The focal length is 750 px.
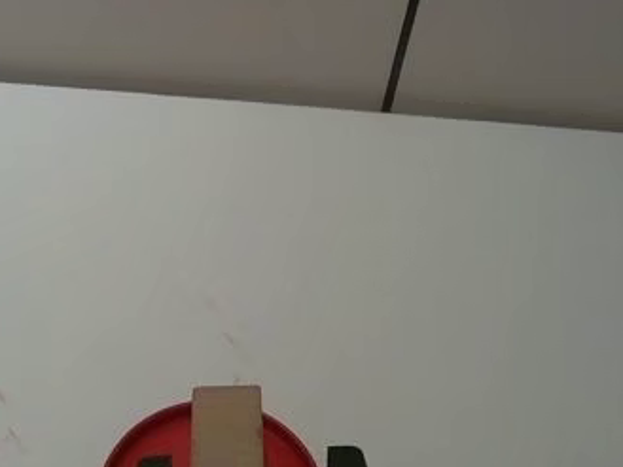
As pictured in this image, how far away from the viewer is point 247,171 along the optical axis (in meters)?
0.32

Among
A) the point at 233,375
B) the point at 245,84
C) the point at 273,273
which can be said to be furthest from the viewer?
the point at 245,84

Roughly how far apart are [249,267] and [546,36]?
171mm

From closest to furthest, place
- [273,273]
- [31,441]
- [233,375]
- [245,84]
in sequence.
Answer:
[31,441] → [233,375] → [273,273] → [245,84]

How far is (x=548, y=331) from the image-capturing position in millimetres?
295

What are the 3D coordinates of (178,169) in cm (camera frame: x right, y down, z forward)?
(-5.7, -2.7, 31.7)

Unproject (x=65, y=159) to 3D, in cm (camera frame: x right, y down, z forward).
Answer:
(-10.4, -3.1, 30.9)

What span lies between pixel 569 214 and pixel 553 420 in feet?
0.34

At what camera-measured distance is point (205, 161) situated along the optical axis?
32.2 cm

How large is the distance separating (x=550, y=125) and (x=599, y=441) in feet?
0.56

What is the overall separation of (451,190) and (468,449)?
12.0 centimetres

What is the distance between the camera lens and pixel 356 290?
291mm

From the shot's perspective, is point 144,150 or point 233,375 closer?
point 233,375

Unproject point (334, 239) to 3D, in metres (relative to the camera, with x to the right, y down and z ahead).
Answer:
(0.009, 0.003, 0.306)

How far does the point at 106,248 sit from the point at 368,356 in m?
0.11

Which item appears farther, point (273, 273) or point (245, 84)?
point (245, 84)

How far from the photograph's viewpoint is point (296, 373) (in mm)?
264

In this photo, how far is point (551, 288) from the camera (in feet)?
1.01

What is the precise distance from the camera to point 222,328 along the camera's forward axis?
27.0 cm

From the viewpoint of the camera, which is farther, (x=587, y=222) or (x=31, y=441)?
(x=587, y=222)

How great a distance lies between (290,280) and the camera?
0.948ft

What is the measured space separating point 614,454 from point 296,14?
0.22 metres

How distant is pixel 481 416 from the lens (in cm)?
26.5
